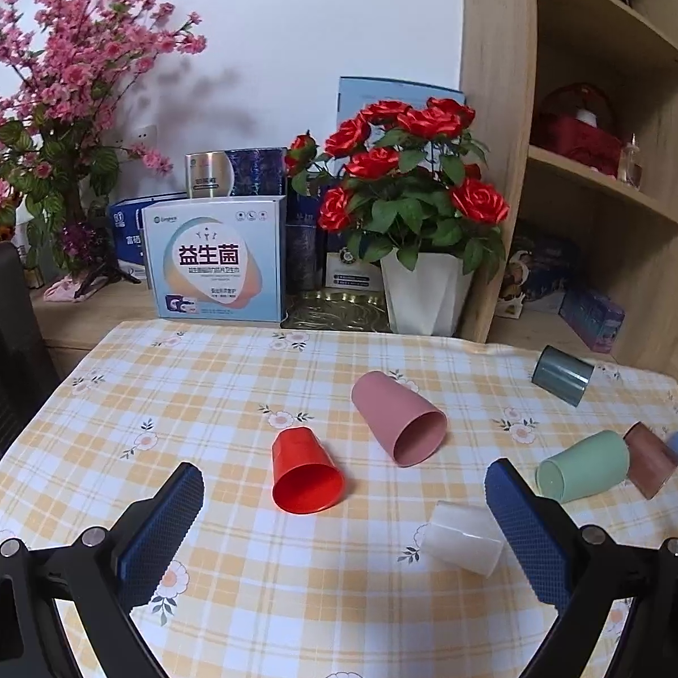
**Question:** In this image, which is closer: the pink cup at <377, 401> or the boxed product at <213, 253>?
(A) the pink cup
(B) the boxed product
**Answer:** (A) the pink cup

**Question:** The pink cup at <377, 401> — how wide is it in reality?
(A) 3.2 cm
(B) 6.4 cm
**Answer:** (B) 6.4 cm

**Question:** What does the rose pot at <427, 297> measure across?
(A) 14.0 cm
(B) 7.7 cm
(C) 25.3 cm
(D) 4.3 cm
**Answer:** (A) 14.0 cm

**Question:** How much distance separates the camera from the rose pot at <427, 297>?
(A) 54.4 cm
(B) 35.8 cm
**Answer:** (A) 54.4 cm

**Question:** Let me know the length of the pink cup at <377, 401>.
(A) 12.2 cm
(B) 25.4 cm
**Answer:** (A) 12.2 cm

